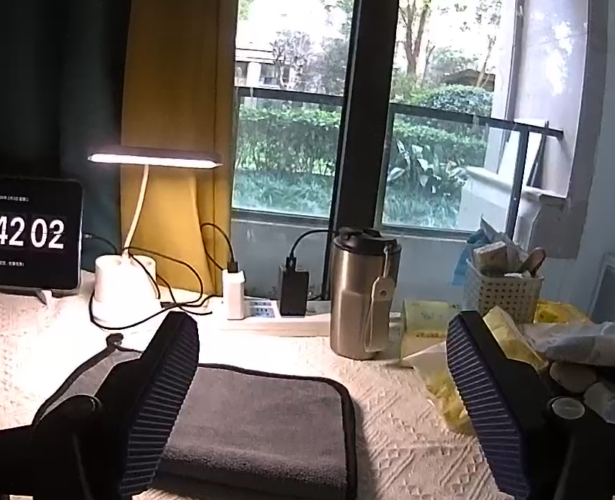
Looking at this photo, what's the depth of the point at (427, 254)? 250.9cm
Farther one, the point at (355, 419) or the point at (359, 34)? The point at (359, 34)
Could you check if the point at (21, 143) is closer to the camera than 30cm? No
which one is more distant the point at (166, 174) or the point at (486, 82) The point at (486, 82)
